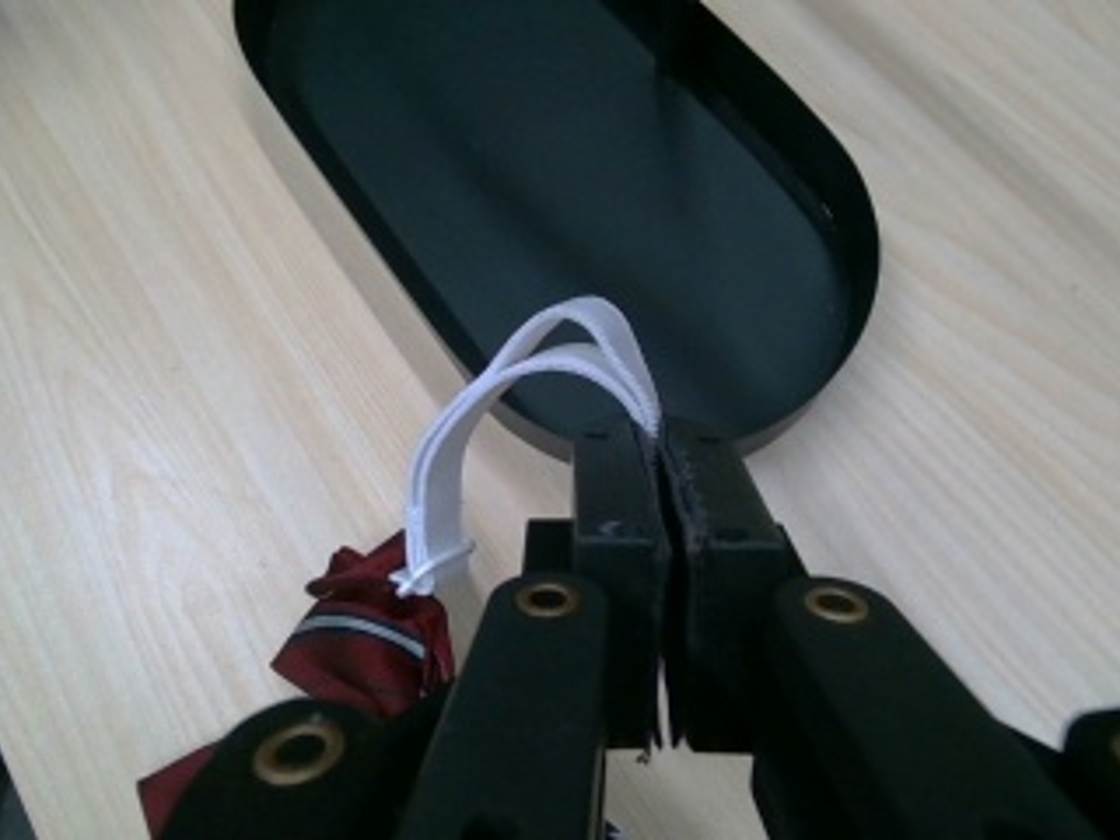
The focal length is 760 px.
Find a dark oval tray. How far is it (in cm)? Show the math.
Position in the image: (568, 148)
Endpoints: (282, 112), (875, 262)
Apparent size = sqrt((875 - 282)^2 + (262 - 112)^2) = 612 px
Actual size: about 24.2 cm
Depth = focal length * actual size / apparent size = 760 * 24.2 / 612 = 30.1 cm
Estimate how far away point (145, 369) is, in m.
0.279
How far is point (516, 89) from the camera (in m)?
0.312
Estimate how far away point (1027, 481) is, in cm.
25.8
